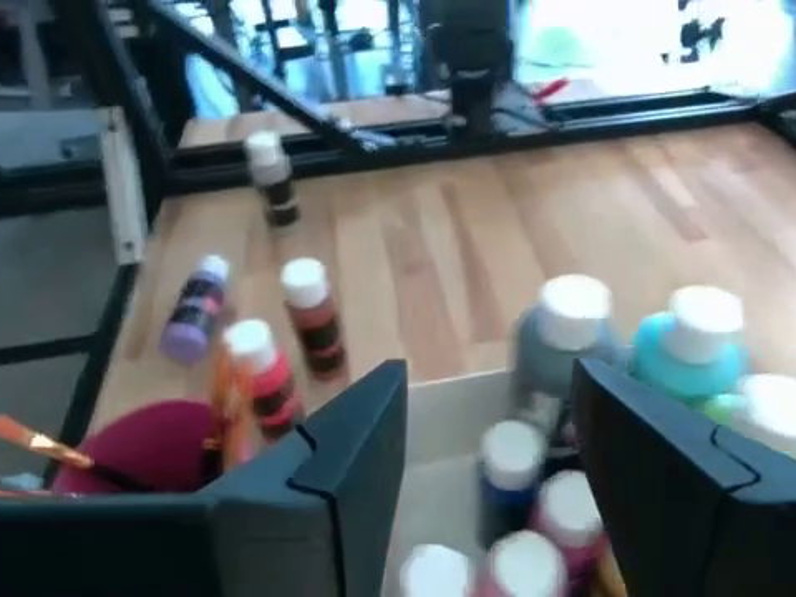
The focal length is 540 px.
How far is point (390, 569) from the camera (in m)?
0.31
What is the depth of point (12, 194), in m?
0.58
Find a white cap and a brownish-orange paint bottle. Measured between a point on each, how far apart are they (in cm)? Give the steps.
White cap: pixel (576, 296), depth ≈ 23.3 cm
Brownish-orange paint bottle: pixel (307, 289), depth ≈ 34.7 cm
Gap across the image ≈ 14.6 cm
Depth gap = 34.7 - 23.3 = 11.4 cm
Straight-line distance = sqrt(gap across the image^2 + depth gap^2) = sqrt(14.6^2 + 11.4^2) = 18.5 cm
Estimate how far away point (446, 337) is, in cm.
43.9
